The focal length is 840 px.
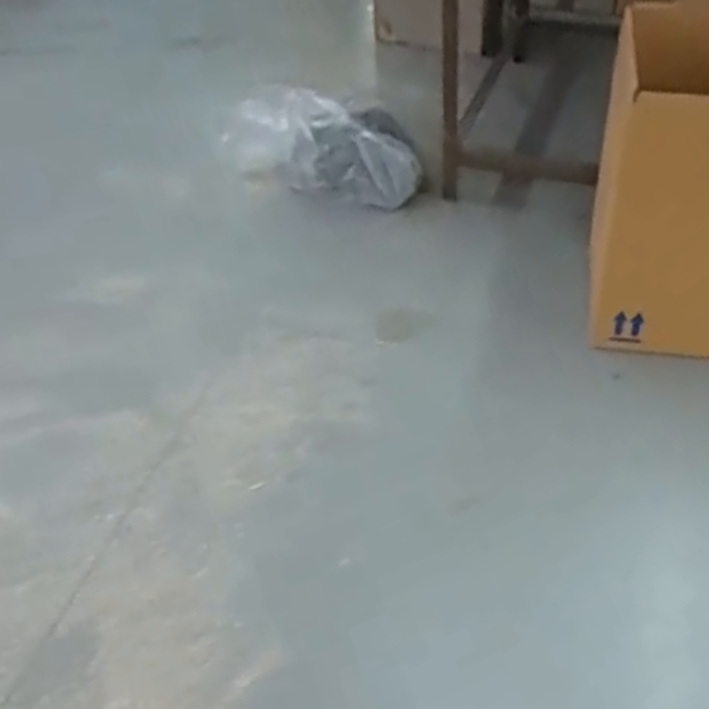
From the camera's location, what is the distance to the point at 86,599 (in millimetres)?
1627

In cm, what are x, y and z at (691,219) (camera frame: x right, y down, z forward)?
(66.0, -26.4, 160.3)

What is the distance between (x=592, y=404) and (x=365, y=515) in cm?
56.3

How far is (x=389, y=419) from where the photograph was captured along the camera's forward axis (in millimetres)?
1838

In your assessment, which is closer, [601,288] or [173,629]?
[173,629]

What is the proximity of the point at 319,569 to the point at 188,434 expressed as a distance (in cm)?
48.5

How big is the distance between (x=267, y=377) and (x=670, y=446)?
3.050ft

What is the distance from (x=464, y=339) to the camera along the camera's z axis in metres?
2.070

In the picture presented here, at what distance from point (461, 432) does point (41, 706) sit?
3.059ft

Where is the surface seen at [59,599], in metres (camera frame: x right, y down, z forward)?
(-0.563, 0.475, 1.660)

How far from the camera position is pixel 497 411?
71.89 inches

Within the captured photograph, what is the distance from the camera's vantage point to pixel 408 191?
7.784ft

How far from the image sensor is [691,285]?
1.710 meters

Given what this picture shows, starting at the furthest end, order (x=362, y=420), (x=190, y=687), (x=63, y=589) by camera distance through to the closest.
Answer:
(x=362, y=420)
(x=63, y=589)
(x=190, y=687)

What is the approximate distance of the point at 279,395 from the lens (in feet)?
6.399

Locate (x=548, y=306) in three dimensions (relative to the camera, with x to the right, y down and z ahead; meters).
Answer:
(0.494, -0.121, 2.106)

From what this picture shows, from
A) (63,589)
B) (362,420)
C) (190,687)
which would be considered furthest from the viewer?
(362,420)

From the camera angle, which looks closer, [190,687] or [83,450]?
[190,687]

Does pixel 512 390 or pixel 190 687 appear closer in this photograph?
pixel 190 687

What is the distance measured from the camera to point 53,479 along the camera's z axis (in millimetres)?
1832

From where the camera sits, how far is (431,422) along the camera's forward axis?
1828mm

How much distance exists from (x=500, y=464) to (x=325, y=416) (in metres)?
0.409

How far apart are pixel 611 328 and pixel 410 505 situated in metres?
0.633
